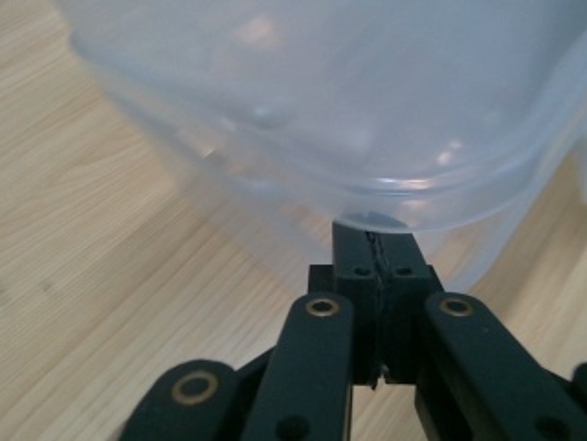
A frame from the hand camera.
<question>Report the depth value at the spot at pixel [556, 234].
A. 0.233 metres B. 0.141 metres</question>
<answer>A</answer>
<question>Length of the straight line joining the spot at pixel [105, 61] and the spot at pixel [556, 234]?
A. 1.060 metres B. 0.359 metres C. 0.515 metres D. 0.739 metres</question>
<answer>B</answer>
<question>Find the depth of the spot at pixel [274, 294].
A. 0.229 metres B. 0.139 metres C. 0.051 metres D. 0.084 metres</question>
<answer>A</answer>
